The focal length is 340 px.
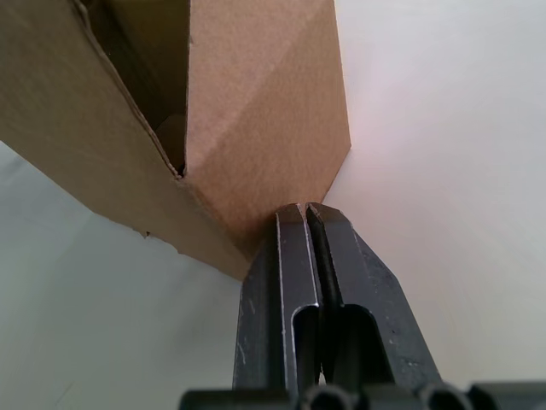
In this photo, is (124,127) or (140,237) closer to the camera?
(124,127)

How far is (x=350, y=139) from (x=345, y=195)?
20 millimetres

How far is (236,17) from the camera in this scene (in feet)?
0.218

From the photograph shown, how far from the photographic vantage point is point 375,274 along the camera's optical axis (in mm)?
64

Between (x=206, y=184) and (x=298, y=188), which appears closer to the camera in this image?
(x=206, y=184)

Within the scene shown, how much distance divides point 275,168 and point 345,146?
43mm

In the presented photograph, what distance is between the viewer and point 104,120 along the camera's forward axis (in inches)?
2.59

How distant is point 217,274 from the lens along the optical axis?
110 millimetres

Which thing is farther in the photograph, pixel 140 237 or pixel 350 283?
pixel 140 237

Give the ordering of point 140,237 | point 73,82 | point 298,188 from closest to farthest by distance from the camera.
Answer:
1. point 73,82
2. point 298,188
3. point 140,237

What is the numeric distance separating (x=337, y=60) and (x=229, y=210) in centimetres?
5.7

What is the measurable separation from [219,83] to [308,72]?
1.22 inches

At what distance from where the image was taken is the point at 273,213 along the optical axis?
89 millimetres

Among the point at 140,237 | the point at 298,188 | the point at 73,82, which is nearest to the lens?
the point at 73,82

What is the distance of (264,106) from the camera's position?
0.075 m

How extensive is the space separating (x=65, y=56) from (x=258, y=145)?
3.9 centimetres

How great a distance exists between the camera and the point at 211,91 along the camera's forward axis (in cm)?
6.4

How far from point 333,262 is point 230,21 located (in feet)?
0.167

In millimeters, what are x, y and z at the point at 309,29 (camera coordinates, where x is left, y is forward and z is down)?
(-9, 84, -43)

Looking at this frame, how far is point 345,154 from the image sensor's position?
120mm

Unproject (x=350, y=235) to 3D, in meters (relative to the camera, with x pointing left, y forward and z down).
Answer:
(-0.016, 0.070, 0.007)

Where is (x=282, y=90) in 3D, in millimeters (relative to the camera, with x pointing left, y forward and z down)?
(-3, 80, -26)

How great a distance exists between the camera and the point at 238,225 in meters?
0.078
